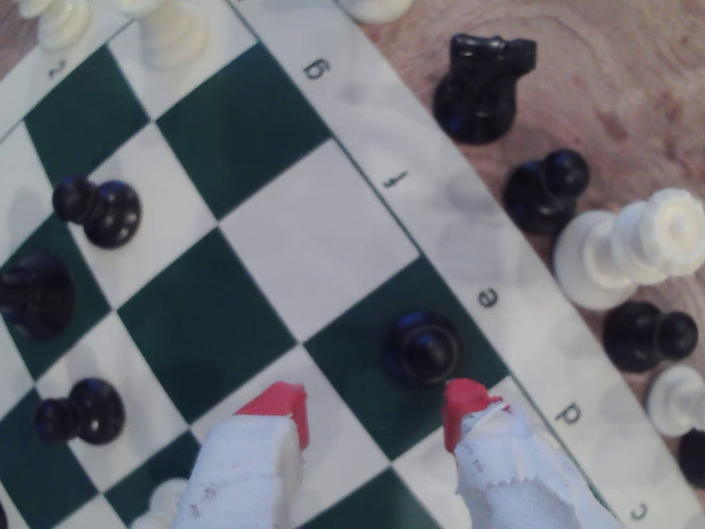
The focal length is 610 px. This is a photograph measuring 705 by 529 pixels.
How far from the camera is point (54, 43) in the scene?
16.1 cm

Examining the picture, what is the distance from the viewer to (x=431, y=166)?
15.2 cm

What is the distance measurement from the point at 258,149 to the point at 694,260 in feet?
0.362

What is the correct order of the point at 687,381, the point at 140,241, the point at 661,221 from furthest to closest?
the point at 140,241 → the point at 687,381 → the point at 661,221

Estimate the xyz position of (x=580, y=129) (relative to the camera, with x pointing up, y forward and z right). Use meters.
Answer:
(0.037, 0.152, 0.062)

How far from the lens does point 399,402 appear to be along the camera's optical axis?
146 millimetres

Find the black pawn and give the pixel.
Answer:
(423,350)

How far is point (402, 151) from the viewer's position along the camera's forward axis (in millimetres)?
153

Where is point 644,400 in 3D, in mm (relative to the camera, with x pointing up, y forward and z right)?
(-36, 141, 77)

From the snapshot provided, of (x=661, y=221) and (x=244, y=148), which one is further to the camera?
(x=244, y=148)

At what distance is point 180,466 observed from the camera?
147 mm

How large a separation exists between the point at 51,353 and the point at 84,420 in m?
0.028

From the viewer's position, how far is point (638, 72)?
0.153m

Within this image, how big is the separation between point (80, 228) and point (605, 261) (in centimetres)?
14.0

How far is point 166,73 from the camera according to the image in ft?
0.527

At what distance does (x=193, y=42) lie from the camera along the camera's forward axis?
155mm

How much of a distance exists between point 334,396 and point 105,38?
0.131m

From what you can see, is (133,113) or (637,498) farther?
(133,113)
